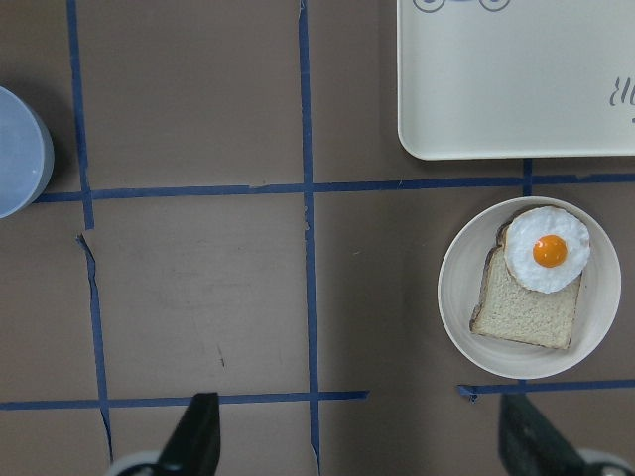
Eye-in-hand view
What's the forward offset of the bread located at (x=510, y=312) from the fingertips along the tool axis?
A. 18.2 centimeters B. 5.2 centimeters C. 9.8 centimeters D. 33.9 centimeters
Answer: D
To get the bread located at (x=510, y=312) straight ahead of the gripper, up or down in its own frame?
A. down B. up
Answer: A
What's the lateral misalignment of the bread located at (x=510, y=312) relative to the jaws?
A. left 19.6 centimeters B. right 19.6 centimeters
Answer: B
